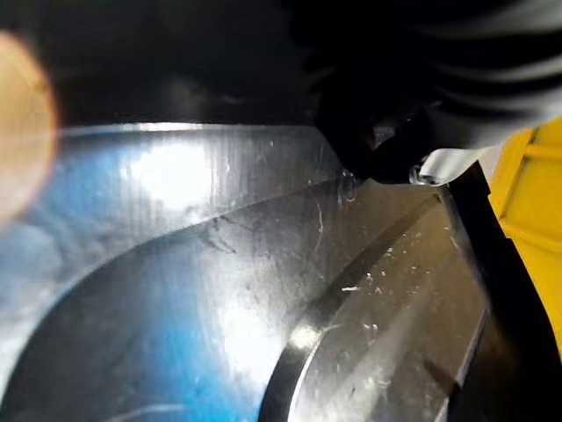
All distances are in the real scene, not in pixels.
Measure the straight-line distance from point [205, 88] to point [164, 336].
around 0.091 metres

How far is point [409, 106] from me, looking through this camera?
around 0.063 metres

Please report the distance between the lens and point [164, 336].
around 0.103 metres

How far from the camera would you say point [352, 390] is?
around 0.117 metres

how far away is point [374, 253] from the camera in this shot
around 0.123 metres

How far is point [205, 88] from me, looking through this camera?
around 0.081 metres

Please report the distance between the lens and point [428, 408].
around 0.130 metres

